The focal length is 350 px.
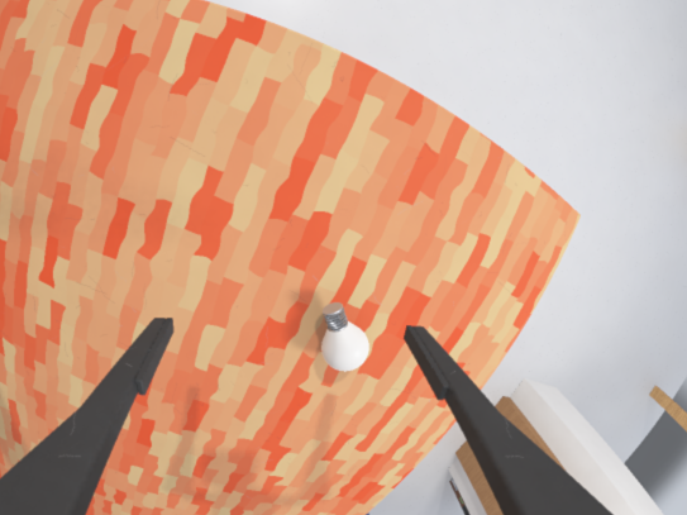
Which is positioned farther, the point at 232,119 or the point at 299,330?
the point at 299,330

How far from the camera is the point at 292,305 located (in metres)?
0.230

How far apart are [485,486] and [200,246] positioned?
65.52 inches

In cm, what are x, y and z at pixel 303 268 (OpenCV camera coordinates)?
(-2.6, 0.7, 22.3)

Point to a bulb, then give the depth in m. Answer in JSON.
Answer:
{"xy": [342, 341], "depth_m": 0.217}

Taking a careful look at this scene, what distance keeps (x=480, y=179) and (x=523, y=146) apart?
103.7cm

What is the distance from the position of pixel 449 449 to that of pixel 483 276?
5.335 ft

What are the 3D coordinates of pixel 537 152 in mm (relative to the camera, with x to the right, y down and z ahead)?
(696, -358, 1084)

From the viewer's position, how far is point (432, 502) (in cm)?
171.3

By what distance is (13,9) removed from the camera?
114mm

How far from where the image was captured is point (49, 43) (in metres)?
0.134

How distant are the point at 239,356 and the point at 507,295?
217mm

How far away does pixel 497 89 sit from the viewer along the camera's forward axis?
980 mm

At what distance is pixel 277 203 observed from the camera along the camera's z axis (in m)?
0.206

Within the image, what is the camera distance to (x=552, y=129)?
1.071 meters

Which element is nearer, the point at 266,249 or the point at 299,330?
the point at 266,249

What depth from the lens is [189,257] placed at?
0.669 ft

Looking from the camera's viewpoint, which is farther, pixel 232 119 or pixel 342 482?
pixel 342 482
